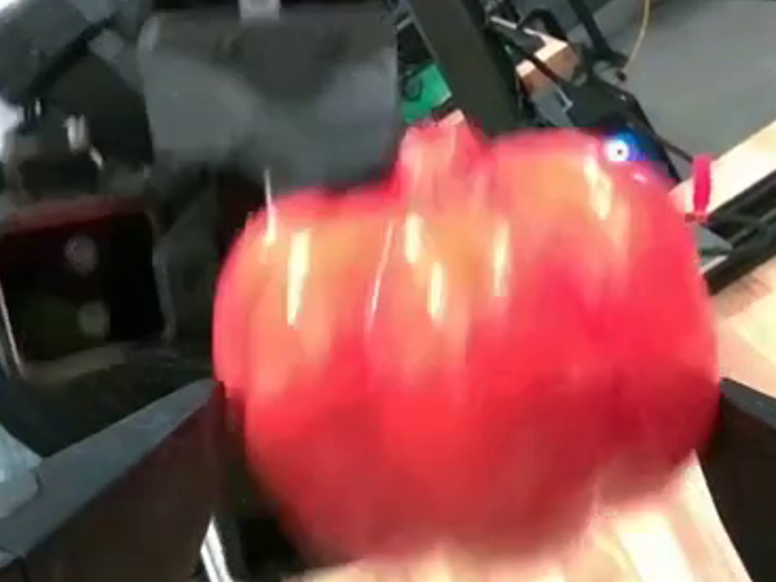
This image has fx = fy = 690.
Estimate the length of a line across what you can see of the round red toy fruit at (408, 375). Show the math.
True span ≈ 7.3 cm
Edge pixels: (252, 459), (685, 228)
Span in pixels = sqrt((685 - 252)^2 + (459 - 228)^2) = 491 px
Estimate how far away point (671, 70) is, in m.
3.215
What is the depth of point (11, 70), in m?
0.205
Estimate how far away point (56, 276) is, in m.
0.177
